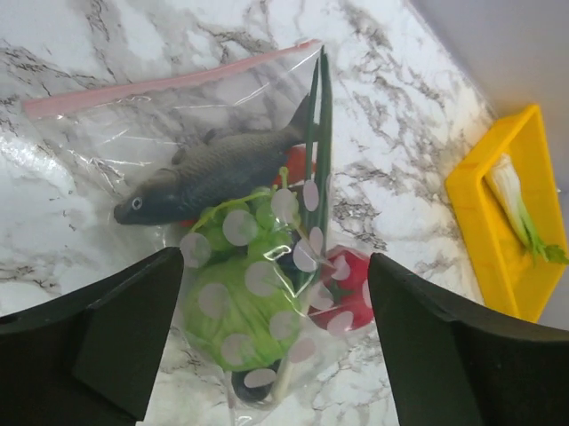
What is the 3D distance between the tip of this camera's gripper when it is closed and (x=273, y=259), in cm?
11.0

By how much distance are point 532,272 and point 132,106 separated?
2.717 feet

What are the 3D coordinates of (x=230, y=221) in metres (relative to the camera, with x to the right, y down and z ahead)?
(-0.043, 0.003, 0.265)

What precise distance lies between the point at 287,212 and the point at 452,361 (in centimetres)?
19.6

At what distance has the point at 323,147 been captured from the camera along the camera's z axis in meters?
0.319

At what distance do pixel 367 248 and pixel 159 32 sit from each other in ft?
1.138

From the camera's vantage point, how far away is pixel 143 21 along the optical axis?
298 mm

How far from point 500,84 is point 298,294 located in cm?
56.1

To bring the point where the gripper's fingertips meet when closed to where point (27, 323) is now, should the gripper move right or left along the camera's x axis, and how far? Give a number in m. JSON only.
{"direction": "left", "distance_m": 0.045}

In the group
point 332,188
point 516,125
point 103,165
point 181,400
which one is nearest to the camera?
point 103,165

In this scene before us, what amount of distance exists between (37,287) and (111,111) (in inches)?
6.00

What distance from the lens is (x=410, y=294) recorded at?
0.098 meters

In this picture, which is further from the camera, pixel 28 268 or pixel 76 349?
pixel 28 268

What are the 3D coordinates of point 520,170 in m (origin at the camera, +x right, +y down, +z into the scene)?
(0.464, -0.092, 0.684)

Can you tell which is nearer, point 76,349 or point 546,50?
point 76,349

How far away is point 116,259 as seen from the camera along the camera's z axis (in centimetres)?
29.9

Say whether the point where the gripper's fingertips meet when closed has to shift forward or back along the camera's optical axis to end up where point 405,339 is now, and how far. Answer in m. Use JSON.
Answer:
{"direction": "back", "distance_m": 0.048}

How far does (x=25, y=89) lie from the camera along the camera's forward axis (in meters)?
0.256

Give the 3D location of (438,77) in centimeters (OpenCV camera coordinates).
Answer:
(23.7, -21.8, 53.8)

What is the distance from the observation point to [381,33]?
1.515 feet

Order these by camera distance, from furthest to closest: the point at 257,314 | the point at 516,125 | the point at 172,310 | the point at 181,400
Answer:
the point at 516,125 > the point at 181,400 > the point at 257,314 > the point at 172,310

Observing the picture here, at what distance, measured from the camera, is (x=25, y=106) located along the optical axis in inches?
10.11

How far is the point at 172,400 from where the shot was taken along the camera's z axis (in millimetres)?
336

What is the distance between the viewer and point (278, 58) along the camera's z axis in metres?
0.376

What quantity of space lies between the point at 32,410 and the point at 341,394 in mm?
465

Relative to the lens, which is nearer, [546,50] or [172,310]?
[172,310]

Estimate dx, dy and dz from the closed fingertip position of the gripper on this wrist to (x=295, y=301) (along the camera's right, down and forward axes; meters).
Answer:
(0.013, 0.045, 0.115)
